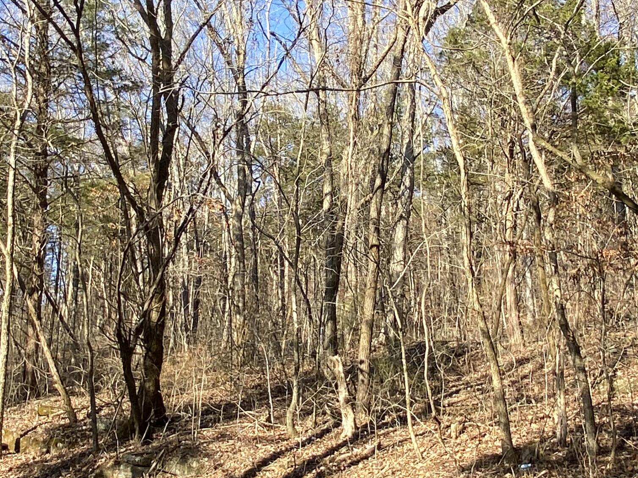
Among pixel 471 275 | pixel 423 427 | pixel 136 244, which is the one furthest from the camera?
pixel 136 244

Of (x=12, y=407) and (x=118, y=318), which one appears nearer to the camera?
(x=118, y=318)

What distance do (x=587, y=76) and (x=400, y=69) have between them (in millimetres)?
2818

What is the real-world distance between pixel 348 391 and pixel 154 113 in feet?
17.5

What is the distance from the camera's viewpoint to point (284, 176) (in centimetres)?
2013

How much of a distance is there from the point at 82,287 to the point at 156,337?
2651mm

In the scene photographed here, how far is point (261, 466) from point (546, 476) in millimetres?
4237

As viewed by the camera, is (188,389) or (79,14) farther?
(188,389)

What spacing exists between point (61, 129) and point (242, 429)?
7530mm

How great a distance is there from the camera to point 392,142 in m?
12.4

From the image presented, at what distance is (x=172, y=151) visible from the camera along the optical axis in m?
12.5

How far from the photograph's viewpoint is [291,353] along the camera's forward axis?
16.1m

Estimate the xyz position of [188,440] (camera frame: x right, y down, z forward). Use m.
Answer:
(-1.98, 3.06, 11.56)

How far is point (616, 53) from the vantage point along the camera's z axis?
1125 centimetres

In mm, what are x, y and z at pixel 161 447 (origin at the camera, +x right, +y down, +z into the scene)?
(-2374, 3142, 11464)

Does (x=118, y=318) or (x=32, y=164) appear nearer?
(x=118, y=318)

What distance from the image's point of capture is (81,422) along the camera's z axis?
548 inches

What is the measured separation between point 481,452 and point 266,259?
10959mm

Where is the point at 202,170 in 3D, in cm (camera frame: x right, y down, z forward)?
(-254, -149, 1635)

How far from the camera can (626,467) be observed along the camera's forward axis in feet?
22.9

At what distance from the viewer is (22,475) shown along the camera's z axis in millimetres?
12490

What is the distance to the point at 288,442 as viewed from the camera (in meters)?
11.0

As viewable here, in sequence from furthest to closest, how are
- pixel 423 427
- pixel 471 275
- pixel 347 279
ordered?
pixel 347 279 → pixel 423 427 → pixel 471 275
